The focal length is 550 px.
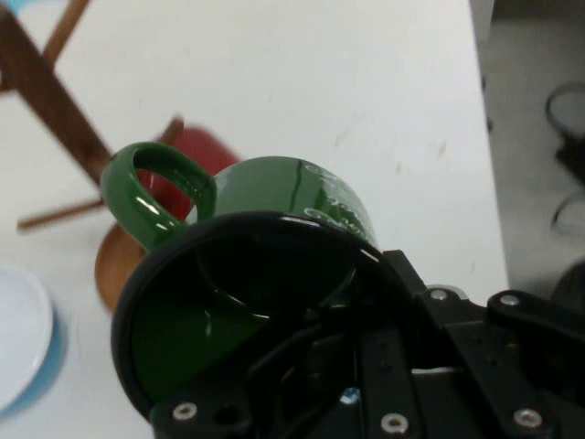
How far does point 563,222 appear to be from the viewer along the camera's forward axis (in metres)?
1.218

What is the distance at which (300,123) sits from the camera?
1.940ft

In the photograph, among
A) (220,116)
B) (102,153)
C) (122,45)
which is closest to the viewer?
(102,153)

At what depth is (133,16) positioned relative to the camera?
0.718 meters

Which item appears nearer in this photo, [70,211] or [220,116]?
[70,211]

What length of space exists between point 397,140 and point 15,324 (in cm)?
40.6

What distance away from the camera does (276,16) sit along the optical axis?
0.678 meters

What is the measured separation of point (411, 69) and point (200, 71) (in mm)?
242

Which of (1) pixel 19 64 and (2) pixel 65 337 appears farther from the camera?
(2) pixel 65 337

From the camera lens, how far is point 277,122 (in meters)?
0.597

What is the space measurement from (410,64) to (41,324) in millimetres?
457

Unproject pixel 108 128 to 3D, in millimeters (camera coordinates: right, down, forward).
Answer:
(-210, -103, 632)

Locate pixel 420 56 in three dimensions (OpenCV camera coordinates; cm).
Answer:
(13.9, -17.9, 61.1)

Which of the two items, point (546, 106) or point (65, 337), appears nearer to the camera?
point (65, 337)

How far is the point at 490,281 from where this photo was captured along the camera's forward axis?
47.8 centimetres

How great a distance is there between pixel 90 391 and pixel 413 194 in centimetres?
34.3

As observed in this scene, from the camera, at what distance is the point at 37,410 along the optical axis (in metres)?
0.487

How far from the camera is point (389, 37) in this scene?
0.631m

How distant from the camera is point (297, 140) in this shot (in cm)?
58.1

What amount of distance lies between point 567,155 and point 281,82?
3.050 ft

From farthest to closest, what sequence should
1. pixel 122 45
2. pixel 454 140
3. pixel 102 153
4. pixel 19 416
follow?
pixel 122 45 → pixel 454 140 → pixel 19 416 → pixel 102 153

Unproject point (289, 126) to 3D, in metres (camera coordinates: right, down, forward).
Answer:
(-0.004, -0.099, 0.592)

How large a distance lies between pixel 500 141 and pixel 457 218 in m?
0.918
